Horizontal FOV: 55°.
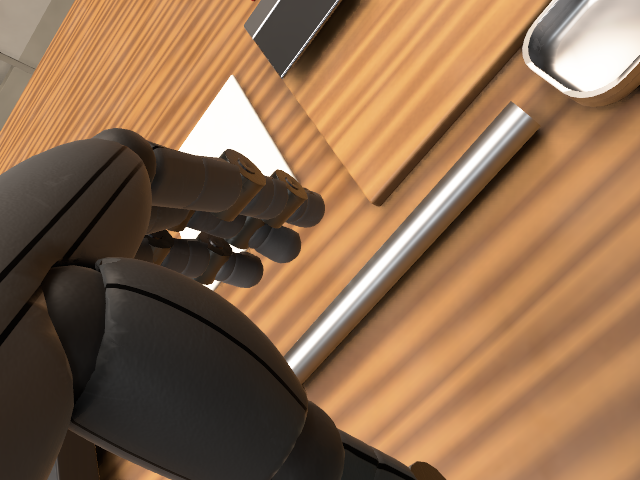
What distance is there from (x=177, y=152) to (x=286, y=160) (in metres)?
0.245

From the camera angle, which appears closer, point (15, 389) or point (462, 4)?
point (15, 389)

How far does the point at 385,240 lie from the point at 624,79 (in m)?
0.123

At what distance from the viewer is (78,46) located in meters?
0.751

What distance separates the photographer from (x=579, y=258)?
0.224 m

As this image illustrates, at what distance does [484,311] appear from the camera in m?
0.246

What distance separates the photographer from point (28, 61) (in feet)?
12.051

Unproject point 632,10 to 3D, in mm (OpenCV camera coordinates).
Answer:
(120, -88, 237)

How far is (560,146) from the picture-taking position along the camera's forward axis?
243 mm

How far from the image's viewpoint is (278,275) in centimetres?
34.5

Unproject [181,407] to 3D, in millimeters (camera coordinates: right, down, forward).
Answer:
(-18, 21, 78)

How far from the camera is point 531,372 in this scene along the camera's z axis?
0.224 m

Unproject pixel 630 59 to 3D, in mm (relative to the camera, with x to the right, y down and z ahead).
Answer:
(117, -68, 231)

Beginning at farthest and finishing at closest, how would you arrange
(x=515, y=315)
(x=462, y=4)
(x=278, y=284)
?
(x=278, y=284), (x=462, y=4), (x=515, y=315)

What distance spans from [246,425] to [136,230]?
38 mm

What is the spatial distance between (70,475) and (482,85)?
0.326m

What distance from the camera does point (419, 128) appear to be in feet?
0.951

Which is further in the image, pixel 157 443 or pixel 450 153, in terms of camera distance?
pixel 450 153

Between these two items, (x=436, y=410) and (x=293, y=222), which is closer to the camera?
(x=293, y=222)

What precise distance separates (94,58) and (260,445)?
69.7 centimetres

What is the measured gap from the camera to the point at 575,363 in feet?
0.702

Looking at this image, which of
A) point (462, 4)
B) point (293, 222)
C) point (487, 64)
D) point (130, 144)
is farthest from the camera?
point (462, 4)

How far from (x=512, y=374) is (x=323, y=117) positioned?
0.592 ft
